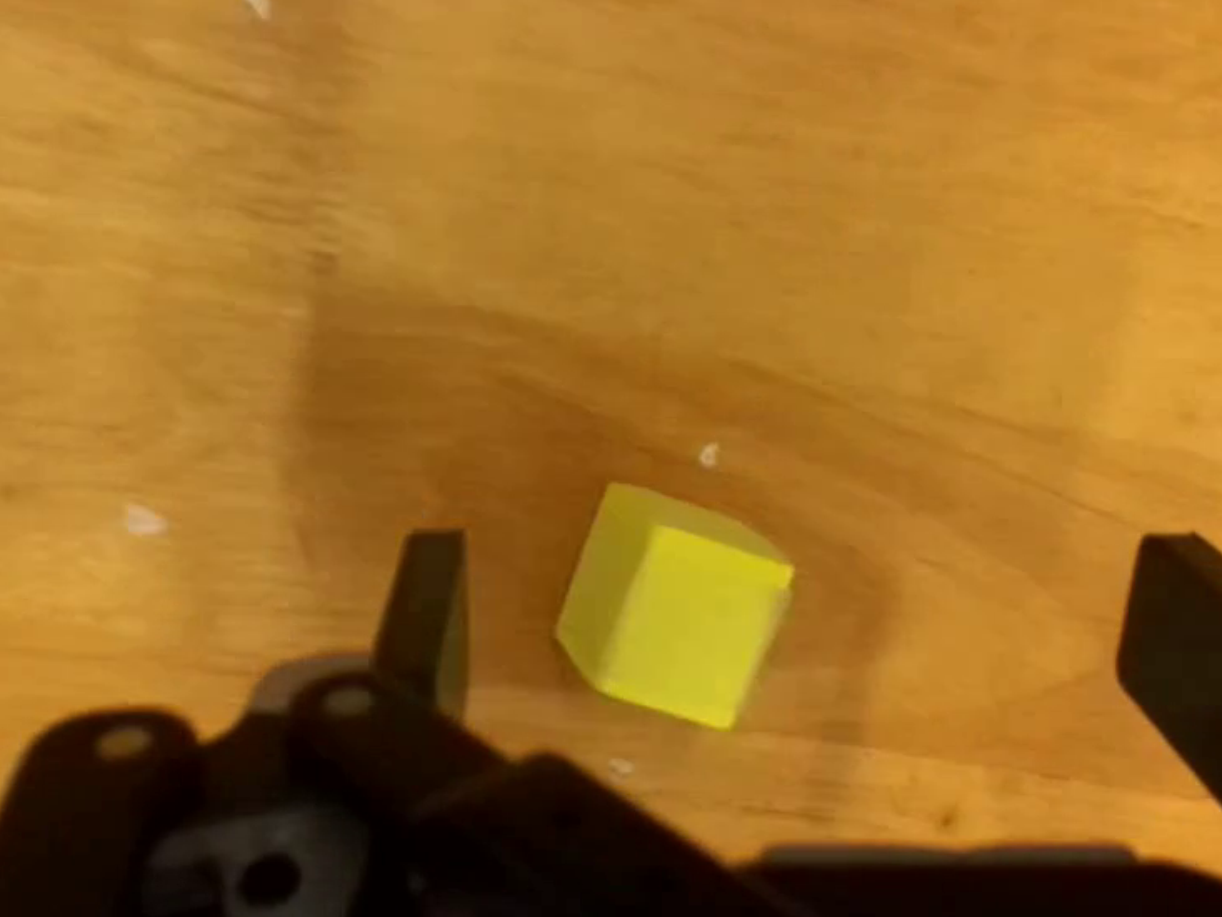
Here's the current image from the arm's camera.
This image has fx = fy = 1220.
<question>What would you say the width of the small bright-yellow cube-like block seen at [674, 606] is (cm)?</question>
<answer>That'd be about 4.1 cm.</answer>
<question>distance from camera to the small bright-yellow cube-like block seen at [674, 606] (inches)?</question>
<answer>Depth: 8.7 in.</answer>
